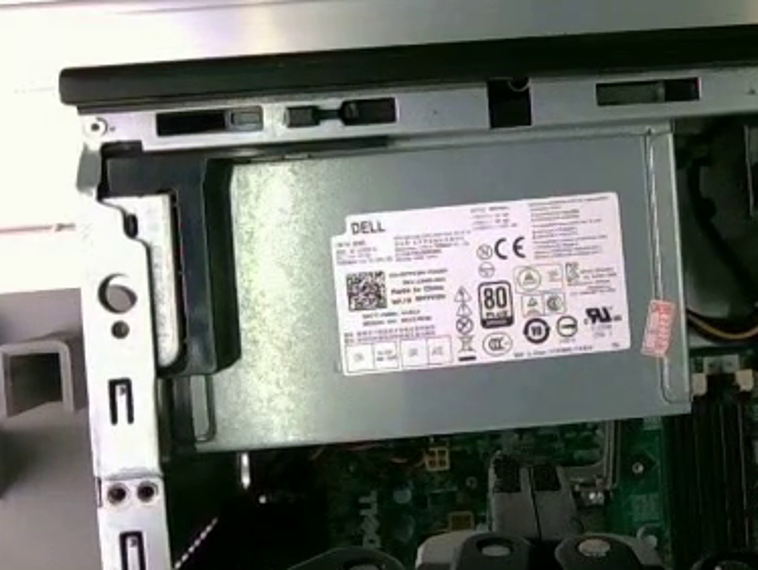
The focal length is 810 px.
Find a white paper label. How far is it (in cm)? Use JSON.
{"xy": [483, 282], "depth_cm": 21.6}
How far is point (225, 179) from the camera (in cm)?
21.2
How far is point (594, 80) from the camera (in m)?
0.208
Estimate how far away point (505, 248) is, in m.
0.216
